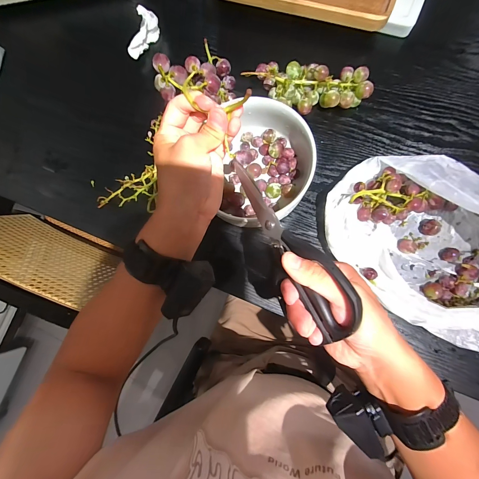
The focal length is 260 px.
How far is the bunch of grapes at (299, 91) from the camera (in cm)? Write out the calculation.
Edge pixels: (240, 74), (373, 84)
Physical size ≈ 21.0 cm
Size in pixels = √((373 - 240)² + (84 - 74)²) = 133 px
Depth = focal length · physical size / size in pixels = 260 · 21.0 / 133 = 41.1 cm
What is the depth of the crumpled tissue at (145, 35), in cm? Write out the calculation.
Edge pixels: (146, 8), (135, 59)
Physical size ≈ 9.2 cm
Size in pixels = √((146 - 135)² + (59 - 8)²) = 52 px
Depth = focal length · physical size / size in pixels = 260 · 9.2 / 52 = 46.0 cm
